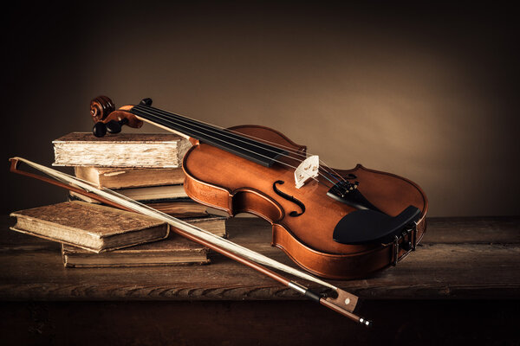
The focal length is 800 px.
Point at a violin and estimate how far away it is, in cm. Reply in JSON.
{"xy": [290, 192], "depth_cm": 123.8}
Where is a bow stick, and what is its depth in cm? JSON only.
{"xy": [202, 238], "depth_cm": 121.7}
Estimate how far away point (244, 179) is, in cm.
127.9
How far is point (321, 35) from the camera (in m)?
1.827
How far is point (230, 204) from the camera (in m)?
1.250
